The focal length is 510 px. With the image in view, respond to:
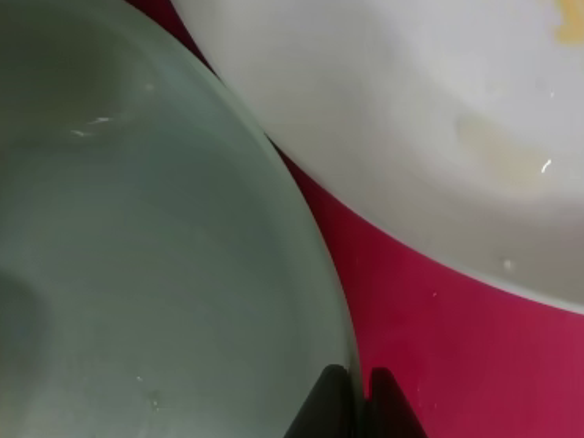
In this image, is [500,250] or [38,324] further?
[38,324]

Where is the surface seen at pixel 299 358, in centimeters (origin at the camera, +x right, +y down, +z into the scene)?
(0.2, 3.1, 11.4)

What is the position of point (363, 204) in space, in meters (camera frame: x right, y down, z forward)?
(0.013, -0.003, 0.091)

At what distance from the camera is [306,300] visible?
4.34 inches

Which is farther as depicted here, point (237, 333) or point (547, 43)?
point (237, 333)

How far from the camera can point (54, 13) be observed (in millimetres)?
111

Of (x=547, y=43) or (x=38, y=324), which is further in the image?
(x=38, y=324)

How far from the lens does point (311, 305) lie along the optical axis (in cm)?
11.0

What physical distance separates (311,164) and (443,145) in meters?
0.025

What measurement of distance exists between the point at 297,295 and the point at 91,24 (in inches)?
2.78

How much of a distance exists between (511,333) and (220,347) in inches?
2.54

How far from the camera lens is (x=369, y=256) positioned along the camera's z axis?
0.362 ft

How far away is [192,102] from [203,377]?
0.063m

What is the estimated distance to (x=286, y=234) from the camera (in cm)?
10.8

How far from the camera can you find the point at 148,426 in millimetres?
131

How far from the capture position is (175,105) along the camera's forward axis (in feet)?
0.356

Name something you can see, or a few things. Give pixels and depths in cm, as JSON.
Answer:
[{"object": "white plate", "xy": [485, 113], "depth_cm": 8.9}]

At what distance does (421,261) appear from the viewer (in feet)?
0.351
